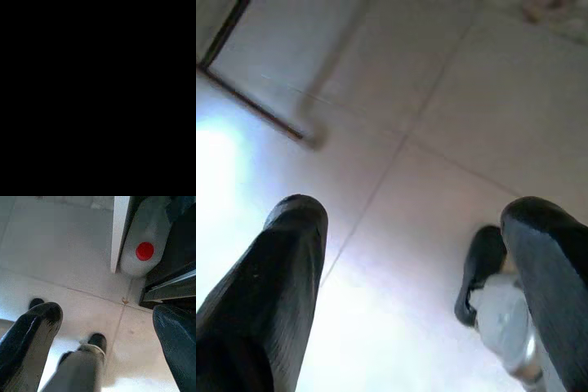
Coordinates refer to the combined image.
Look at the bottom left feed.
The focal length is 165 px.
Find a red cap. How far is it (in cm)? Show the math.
Pixel: (144, 250)
Edge pixels: (140, 260), (149, 242)
Size in the image = √((149 − 140)² + (260 − 242)²) = 20 px
True size ≈ 5.5 cm
Depth = focal length × true size / size in the image = 165 × 5.5 / 20 = 45.4 cm
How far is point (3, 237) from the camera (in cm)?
70.2
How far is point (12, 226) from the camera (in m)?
0.700
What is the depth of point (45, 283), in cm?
67.2
